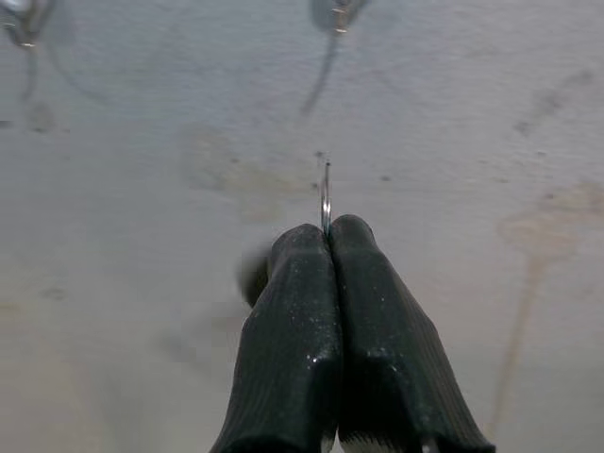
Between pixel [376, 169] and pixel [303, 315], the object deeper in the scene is pixel [376, 169].
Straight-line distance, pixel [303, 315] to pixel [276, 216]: 10 inches.
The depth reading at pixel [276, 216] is 12 inches.
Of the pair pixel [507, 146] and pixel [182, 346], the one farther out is pixel [182, 346].
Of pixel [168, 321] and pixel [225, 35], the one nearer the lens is pixel [225, 35].
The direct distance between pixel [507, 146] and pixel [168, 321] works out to 13 inches.
